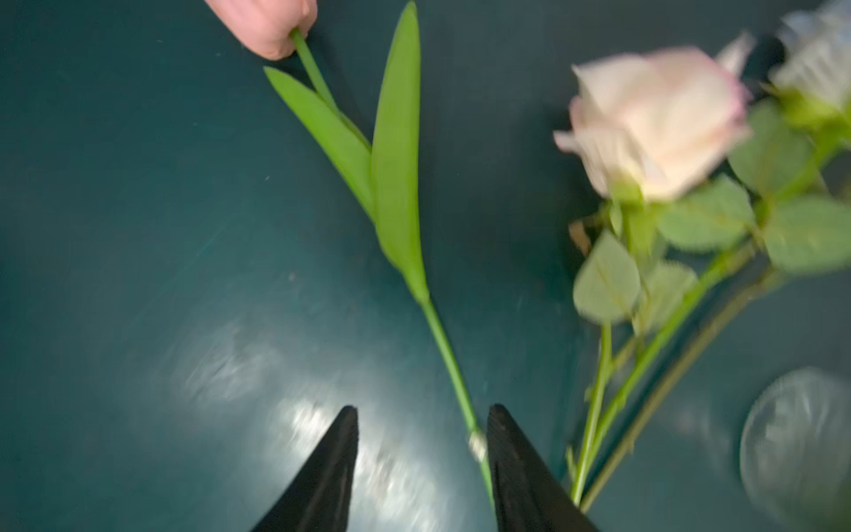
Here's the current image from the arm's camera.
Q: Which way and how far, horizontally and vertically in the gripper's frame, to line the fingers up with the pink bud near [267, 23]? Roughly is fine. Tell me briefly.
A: Move the gripper 6 centimeters left and 11 centimeters up.
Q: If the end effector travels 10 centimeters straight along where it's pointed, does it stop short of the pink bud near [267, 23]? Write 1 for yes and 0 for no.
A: 0
